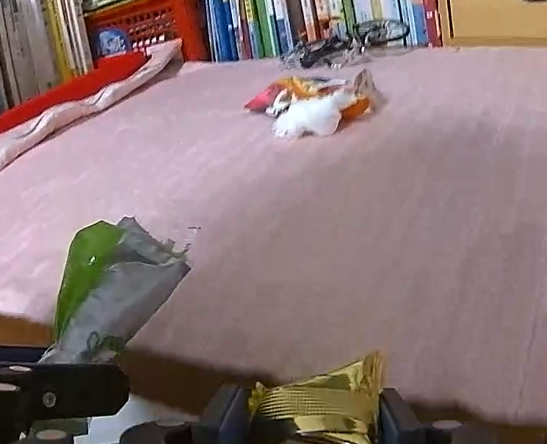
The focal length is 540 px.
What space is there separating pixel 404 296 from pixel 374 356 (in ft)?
0.288

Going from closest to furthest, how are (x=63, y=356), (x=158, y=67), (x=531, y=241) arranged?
(x=63, y=356)
(x=531, y=241)
(x=158, y=67)

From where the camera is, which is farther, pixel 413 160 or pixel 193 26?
pixel 193 26

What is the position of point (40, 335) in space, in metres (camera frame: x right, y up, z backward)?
(-0.129, -0.060, -0.277)

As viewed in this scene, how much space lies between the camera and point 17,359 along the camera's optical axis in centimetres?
18.6

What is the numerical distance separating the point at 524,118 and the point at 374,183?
0.503ft

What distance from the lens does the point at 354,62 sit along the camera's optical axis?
65.4cm

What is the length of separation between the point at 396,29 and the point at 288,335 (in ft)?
1.823

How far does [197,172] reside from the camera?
404mm

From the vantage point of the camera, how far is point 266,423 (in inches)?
4.86

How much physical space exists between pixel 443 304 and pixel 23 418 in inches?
6.43

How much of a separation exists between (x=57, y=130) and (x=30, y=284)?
0.384 meters

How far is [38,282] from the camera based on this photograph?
1.008ft

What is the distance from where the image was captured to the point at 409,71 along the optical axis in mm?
560

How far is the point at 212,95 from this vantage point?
24.35 inches

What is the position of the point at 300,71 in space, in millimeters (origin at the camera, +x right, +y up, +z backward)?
(32, 185, -653)

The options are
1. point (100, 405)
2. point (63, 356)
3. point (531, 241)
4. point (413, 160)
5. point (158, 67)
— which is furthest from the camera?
point (158, 67)

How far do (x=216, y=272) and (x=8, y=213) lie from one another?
251 millimetres

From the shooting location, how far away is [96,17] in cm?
87.1

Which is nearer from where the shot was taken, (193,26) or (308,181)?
(308,181)

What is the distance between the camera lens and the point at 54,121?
2.033 ft

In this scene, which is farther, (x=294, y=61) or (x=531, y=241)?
(x=294, y=61)

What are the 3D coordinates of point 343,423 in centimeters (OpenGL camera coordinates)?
(1.6, -4.7, -12.2)
